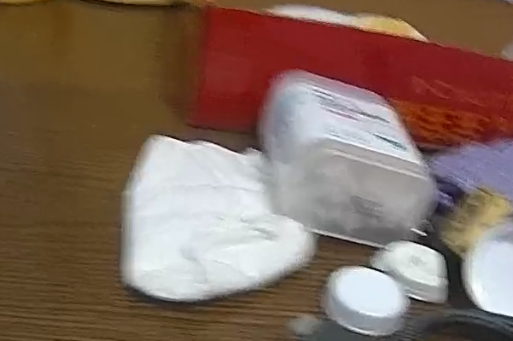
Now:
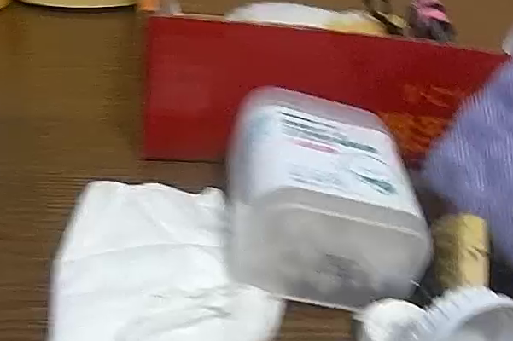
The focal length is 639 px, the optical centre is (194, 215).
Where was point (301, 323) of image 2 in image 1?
[330, 252]
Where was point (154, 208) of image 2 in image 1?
[206, 159]
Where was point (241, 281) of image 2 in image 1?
[282, 214]
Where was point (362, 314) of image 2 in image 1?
[379, 250]
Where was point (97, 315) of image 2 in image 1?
[167, 231]
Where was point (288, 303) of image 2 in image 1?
[320, 237]
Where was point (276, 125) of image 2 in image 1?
[310, 97]
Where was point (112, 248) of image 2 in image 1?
[174, 185]
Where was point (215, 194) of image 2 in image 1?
[255, 154]
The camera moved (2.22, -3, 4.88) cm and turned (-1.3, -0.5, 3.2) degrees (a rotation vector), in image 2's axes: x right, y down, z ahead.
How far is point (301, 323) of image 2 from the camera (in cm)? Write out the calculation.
Match in image 1: (330, 252)
Lens distortion: small
Corrected for the turn = (330, 252) rotated by (1.3, 0.5, -3.2) degrees = (337, 230)
Shift in y = 230 - 323 = -93 px
Pixels from centre = 230 - 215 = 15 px
Depth = (focal length × move down - pixels from centre × move ahead) / shift = (639 × (-3) - 15 × 4.88) / (-93) = (-1917 - 73.2) / (-93) = -1990.2 / (-93) = 21.4 cm
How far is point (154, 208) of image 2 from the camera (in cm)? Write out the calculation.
Match in image 1: (206, 159)
Lens distortion: small
Corrected for the turn = (206, 159) rotated by (1.3, 0.5, -3.2) degrees = (208, 144)
Shift in y = 144 - 208 = -64 px
Pixels from centre = 144 - 215 = -71 px
Depth = (focal length × move down - pixels from centre × move ahead) / shift = (639 × (-3) - (-71) × 4.88) / (-64) = (-1917 - (-346.48)) / (-64) = -1570.52 / (-64) = 24.5 cm
